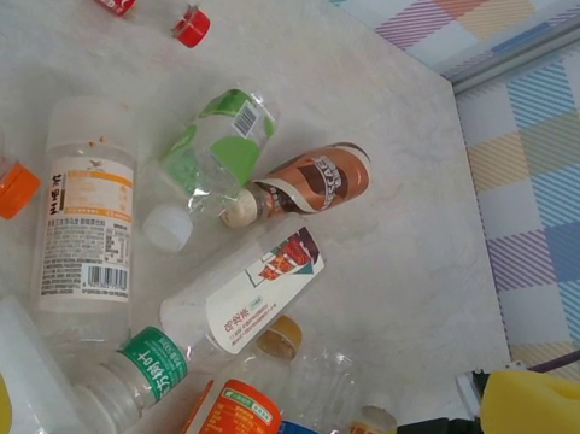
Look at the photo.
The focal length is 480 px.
After rotating the image 360 degrees, does the brown coffee bottle at (315, 179) appear to the left of the green-labelled bottle at (215, 148)? -> No.
From the camera's view, which of the two is not the rightmost: the brown coffee bottle at (315, 179) or the green-labelled bottle at (215, 148)? -> The green-labelled bottle.
